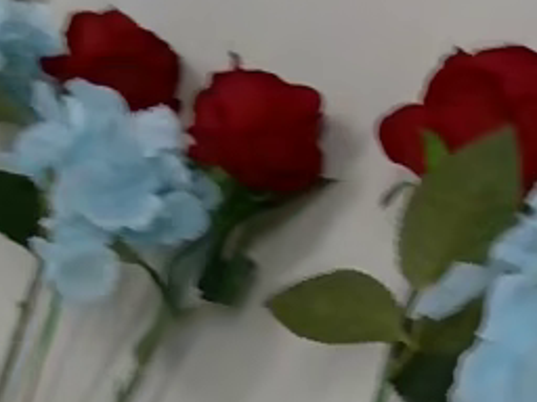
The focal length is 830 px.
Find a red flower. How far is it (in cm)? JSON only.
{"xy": [460, 101], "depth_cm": 34.4}
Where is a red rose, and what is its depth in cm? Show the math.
Pixel: (114, 49)
Endpoints: (65, 37), (179, 80)
Apparent span = √((179 - 65)² + (80 - 37)²) = 122 px
Physical span ≈ 7.4 cm
Depth = focal length × physical span / apparent span = 830 × 7.4 / 122 = 50.3 cm
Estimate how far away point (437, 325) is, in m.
0.324
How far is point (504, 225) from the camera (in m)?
0.312
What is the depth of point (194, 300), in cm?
47.6
